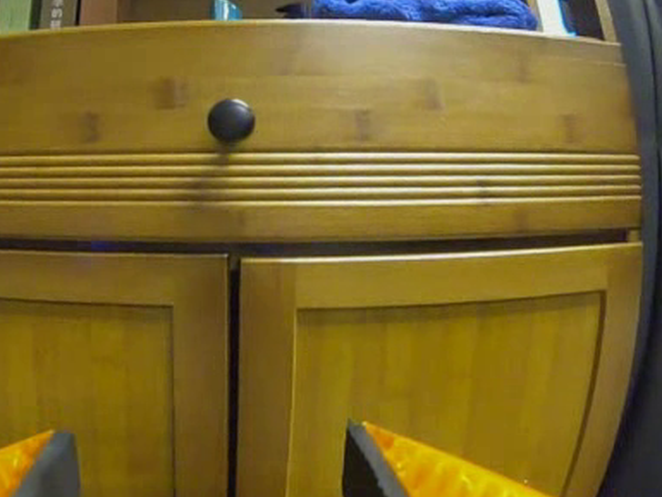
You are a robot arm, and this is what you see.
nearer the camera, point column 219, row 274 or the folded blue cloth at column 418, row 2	Point column 219, row 274.
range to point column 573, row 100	33.3 centimetres.
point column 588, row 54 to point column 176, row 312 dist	33.3 centimetres.
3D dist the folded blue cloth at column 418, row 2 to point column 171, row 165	25.0 centimetres.
